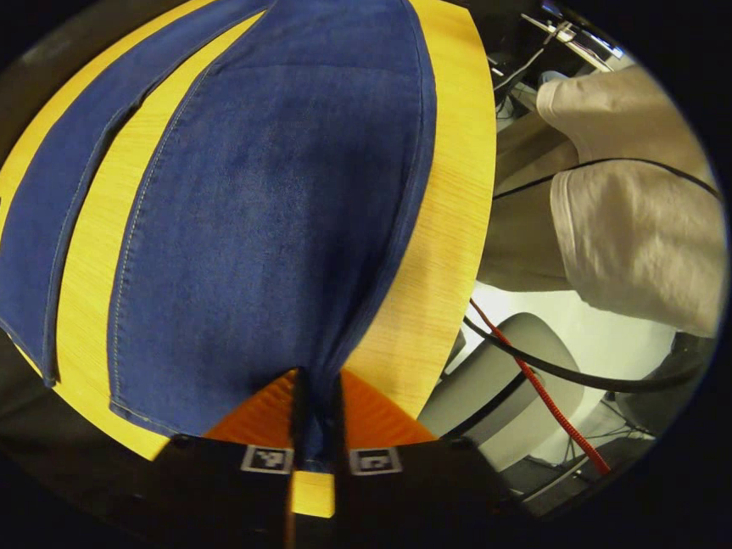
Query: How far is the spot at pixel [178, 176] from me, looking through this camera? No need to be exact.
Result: 12 centimeters
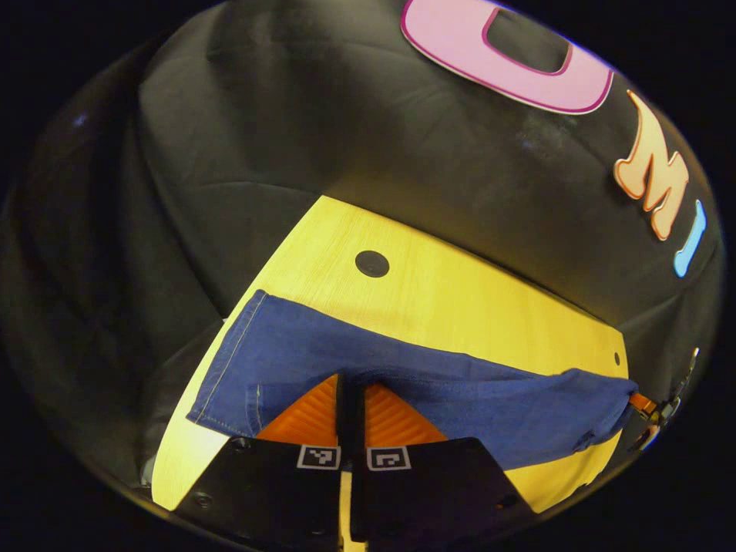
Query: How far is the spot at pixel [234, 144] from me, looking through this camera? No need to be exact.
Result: 32 centimeters
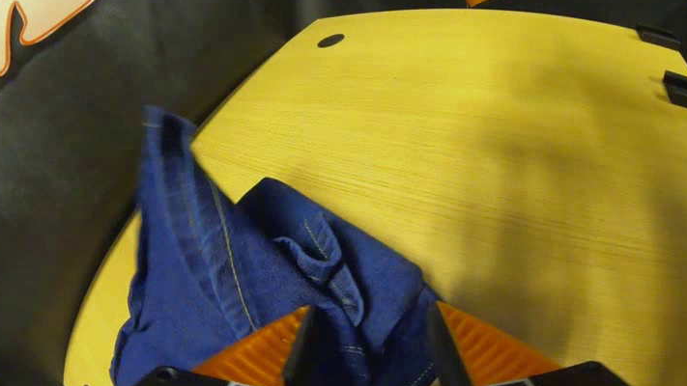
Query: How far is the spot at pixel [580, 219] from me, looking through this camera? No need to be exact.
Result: 19 centimeters
